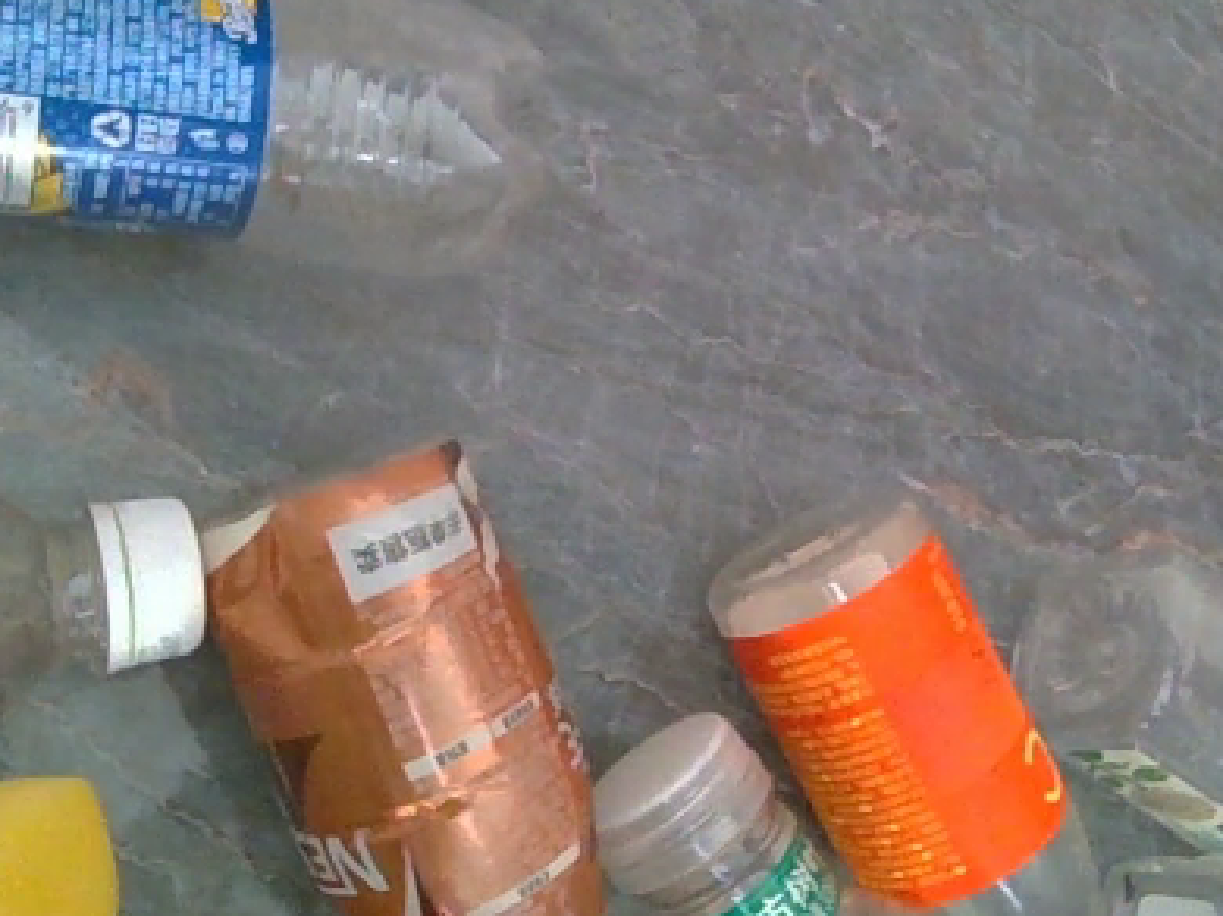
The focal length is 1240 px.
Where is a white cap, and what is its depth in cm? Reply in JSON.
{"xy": [155, 585], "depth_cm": 21.6}
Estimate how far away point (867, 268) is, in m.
0.392
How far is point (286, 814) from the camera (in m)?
0.236
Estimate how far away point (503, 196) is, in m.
0.283
